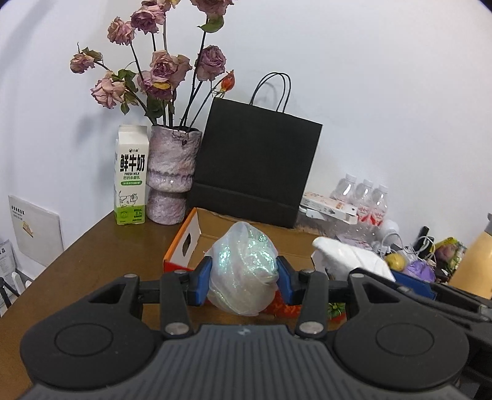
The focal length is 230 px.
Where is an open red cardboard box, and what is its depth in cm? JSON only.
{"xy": [184, 246], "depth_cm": 41.8}
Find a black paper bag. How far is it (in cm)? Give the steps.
Position in the image: (255, 166)
Edge pixels: (204, 130), (312, 161)
Size in the image = sqrt((312 - 204)^2 + (161 - 130)^2) = 112 px
Real size ≈ 25.0 cm
Distance from the camera = focal length * real size / size in the image = 230 * 25.0 / 112 = 51.3 cm
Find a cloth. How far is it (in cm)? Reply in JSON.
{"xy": [347, 258], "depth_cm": 15.6}
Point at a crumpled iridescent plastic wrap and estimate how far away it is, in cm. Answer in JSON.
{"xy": [243, 271], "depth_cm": 13.4}
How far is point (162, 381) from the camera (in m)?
0.037
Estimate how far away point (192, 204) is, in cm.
53.7
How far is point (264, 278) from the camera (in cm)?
13.3
